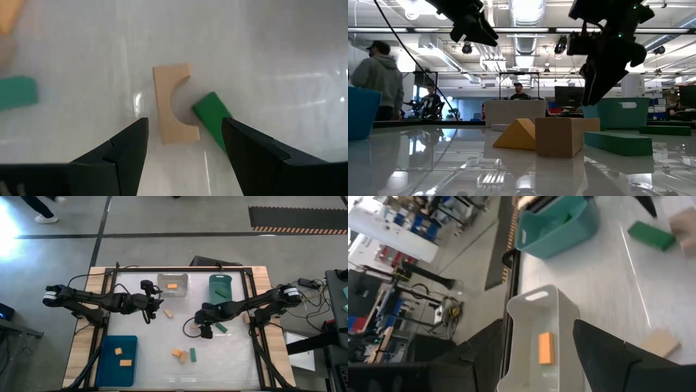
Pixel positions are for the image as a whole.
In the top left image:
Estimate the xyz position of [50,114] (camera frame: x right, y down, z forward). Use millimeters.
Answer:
(-113, 16, 163)

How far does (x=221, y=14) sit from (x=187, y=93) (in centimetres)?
8.7

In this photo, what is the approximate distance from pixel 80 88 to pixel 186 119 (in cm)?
10.4

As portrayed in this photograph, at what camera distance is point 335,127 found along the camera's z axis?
0.577 feet

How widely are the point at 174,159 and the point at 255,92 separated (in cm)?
10.2

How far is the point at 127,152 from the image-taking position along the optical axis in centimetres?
6.8

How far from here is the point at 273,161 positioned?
63 millimetres

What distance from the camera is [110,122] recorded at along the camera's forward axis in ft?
0.543

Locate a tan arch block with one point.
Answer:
(165,104)

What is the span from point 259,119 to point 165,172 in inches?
4.03

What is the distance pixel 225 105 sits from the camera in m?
0.172

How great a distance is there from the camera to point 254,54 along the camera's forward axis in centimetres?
17.6

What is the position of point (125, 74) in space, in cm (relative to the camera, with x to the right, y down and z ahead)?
(-4.5, -2.2, 16.9)

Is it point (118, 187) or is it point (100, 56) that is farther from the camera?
point (100, 56)

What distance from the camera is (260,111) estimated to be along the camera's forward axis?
0.173m

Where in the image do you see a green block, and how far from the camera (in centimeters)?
(213, 115), 15.7 centimeters

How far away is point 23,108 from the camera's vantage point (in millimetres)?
162

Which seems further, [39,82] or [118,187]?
[39,82]
